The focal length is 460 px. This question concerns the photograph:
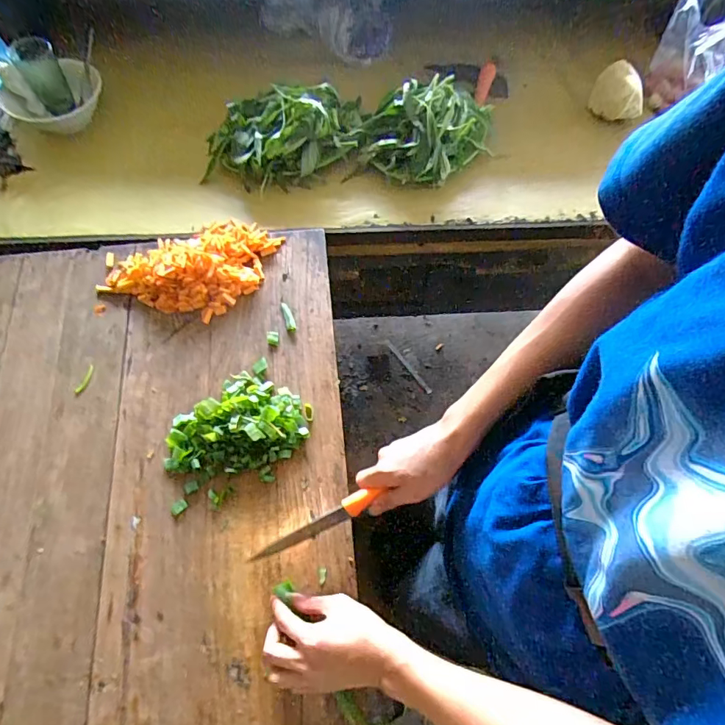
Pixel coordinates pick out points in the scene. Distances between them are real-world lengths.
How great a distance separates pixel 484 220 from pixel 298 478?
1.610 ft

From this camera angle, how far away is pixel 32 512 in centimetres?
54.2

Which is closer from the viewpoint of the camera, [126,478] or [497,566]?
[497,566]

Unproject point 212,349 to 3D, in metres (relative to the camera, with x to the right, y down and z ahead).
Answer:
(-0.200, -0.017, 0.617)

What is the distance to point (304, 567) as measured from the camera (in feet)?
1.687

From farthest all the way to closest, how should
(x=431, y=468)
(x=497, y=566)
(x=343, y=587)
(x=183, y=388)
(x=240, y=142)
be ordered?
(x=240, y=142)
(x=183, y=388)
(x=343, y=587)
(x=431, y=468)
(x=497, y=566)

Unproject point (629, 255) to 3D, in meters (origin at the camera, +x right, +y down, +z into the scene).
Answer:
(0.211, -0.085, 0.367)

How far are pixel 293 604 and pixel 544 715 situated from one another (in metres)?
0.254

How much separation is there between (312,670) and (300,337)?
374 millimetres

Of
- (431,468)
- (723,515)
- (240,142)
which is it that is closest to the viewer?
(723,515)

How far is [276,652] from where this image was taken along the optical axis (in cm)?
43.9

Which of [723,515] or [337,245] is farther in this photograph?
[337,245]

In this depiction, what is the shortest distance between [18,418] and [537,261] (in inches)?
32.92

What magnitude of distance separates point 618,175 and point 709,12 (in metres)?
0.917

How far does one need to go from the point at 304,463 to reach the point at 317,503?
0.162 feet

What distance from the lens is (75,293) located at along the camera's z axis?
65.1 centimetres

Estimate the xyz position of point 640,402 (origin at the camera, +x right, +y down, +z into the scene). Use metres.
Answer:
(0.139, 0.020, 0.231)

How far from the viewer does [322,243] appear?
2.258ft

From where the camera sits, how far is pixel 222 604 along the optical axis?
500 millimetres

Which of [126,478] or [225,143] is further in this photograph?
[225,143]

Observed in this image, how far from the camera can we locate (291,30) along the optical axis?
85.3cm

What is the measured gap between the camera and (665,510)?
21.6 cm

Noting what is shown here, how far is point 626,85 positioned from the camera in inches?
31.46
